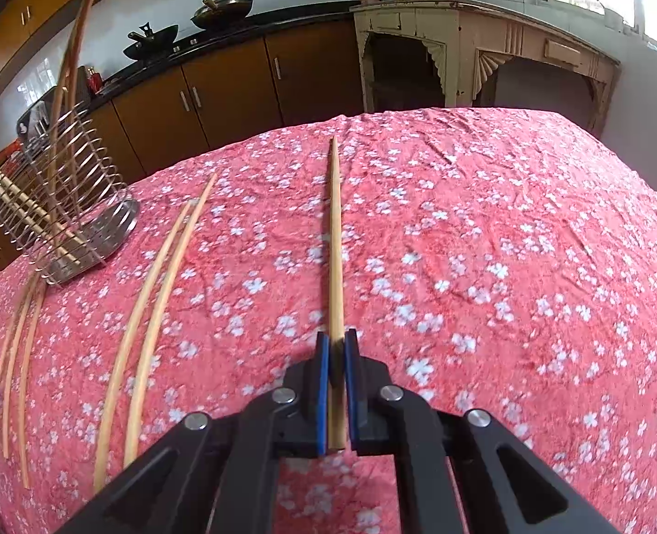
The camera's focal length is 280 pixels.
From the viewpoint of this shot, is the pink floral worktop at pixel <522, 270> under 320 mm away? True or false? True.
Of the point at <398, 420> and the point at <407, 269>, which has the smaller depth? The point at <398, 420>.
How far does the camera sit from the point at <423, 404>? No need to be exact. 71 mm.
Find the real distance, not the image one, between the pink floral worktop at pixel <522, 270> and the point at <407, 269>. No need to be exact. 71 mm.
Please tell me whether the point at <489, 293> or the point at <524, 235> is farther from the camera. The point at <524, 235>.
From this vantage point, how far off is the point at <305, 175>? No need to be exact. 221 mm.
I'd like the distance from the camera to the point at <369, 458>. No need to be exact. 92 mm.
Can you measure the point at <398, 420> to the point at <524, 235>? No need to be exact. 154 mm.
